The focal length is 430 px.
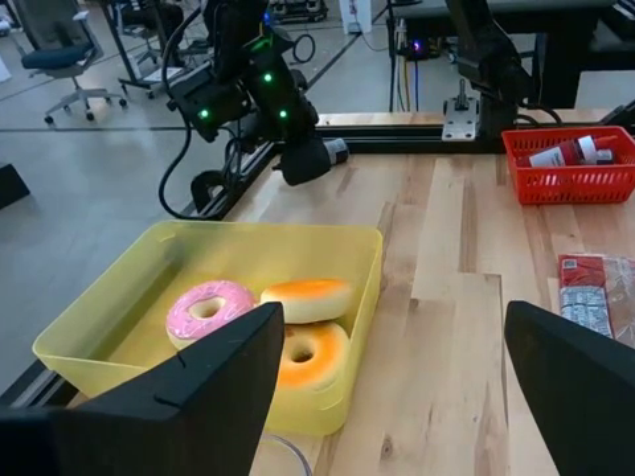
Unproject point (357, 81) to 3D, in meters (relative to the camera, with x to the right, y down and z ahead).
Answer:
(0.376, -1.437, 3.919)

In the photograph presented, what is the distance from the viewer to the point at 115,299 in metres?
0.430

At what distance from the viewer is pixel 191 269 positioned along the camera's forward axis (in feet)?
1.644

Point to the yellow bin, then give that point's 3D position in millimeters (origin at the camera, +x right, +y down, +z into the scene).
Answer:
(91, 347), at (-201, 98, 400)

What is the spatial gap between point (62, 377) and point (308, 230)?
25.1 centimetres

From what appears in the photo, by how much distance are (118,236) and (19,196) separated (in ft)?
3.492

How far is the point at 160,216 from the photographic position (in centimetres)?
254.0

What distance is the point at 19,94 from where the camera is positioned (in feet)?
17.156

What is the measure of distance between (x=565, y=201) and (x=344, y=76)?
3937 mm

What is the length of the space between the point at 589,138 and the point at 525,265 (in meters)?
0.197

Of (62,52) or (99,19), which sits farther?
(99,19)

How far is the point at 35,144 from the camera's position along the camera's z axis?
3824 millimetres

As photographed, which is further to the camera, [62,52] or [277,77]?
[62,52]

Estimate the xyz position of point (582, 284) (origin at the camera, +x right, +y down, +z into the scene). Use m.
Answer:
(0.248, 0.044, 0.377)

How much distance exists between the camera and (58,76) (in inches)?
150.89

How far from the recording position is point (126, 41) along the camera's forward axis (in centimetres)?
515.1

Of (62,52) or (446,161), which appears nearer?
(446,161)

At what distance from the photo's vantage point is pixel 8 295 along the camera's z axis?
7.002ft

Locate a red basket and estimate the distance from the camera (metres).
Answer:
(578, 164), 0.489 metres

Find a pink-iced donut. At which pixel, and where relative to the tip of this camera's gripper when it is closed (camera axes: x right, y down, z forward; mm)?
(207, 311), offset (-125, 50, 310)
